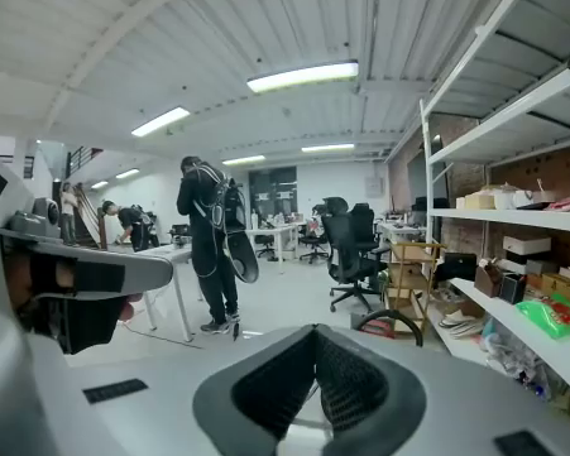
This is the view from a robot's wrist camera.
Prompt: Farther one, the surface at column 225, row 90 or the spot near column 389, row 313?
Response: The surface at column 225, row 90.

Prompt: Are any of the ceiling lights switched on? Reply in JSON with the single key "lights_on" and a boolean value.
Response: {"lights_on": true}

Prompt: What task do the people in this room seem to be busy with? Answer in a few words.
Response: Working with equipment at tables

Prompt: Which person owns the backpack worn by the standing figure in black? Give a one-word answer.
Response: Unknown

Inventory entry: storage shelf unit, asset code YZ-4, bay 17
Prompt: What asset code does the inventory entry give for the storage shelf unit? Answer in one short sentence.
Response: The asset code is YZ-4.

